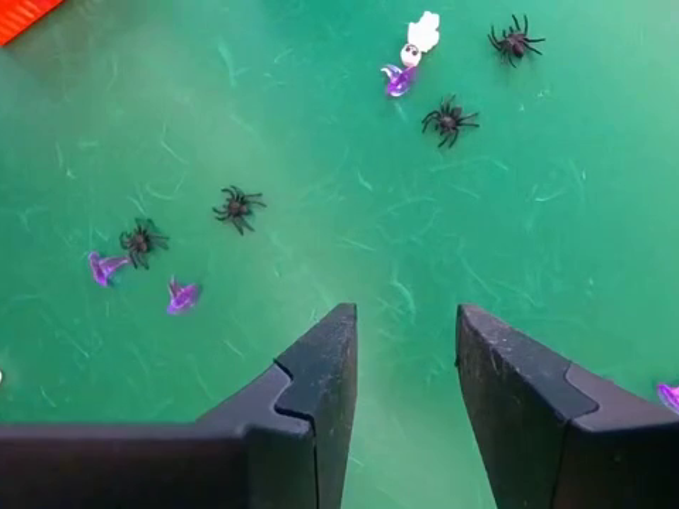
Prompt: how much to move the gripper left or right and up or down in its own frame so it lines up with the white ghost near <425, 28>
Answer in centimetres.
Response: right by 2.2 cm, up by 8.6 cm

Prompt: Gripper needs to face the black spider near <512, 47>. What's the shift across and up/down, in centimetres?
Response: right by 7.5 cm, up by 7.5 cm

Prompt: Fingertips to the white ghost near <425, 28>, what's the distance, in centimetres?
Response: roughly 24.0 cm

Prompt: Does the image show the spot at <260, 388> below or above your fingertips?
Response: below

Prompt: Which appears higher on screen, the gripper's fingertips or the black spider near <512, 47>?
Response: the black spider near <512, 47>

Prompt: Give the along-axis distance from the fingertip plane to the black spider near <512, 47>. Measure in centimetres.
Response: roughly 21.4 cm

